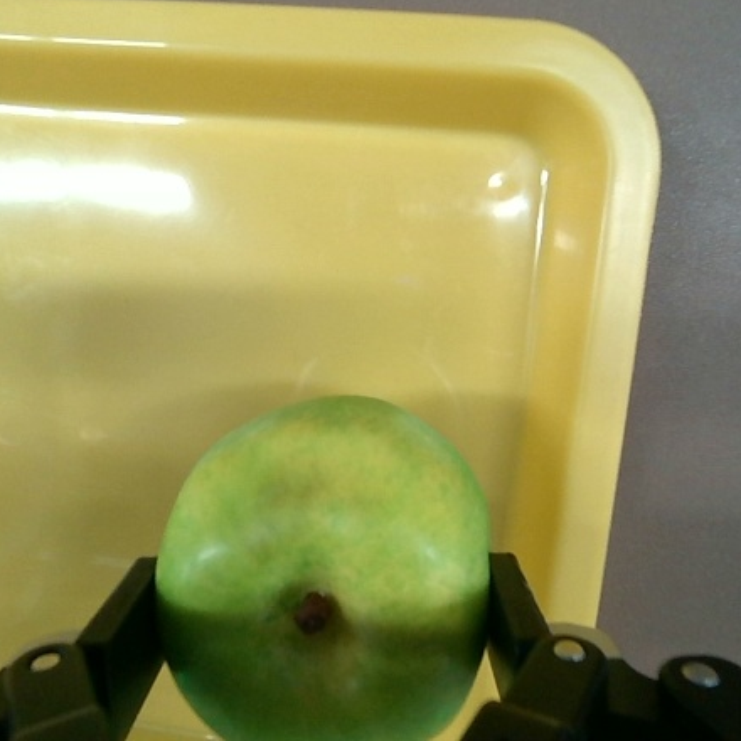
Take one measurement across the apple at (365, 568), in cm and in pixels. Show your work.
True span ≈ 7.0 cm
Edges: (157, 568), (489, 568)
Span in pixels = 489 - 157 = 332 px
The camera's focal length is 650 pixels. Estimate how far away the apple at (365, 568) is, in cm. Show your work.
Distance from the camera = focal length * true span / span in pixels = 650 * 7.0 / 332 = 13.7 cm
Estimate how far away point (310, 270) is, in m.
0.204
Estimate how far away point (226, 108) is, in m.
0.196
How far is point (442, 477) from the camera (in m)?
0.140
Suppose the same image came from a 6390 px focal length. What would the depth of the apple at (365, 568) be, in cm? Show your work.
Distance from the camera = focal length * true span / span in pixels = 6390 * 7.0 / 332 = 134.7 cm
